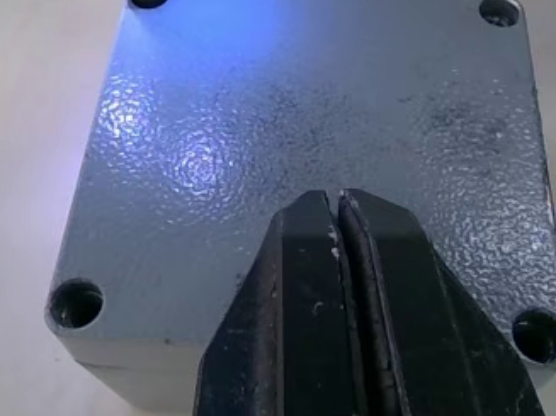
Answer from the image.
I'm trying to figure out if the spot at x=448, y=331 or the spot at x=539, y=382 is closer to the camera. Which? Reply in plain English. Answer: The spot at x=448, y=331 is nearer.
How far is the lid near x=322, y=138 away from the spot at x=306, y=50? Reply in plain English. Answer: The distance is about 0.7 in.
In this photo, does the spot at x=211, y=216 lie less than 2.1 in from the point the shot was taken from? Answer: no
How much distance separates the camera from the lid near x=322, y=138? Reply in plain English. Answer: It's 4.2 in away.
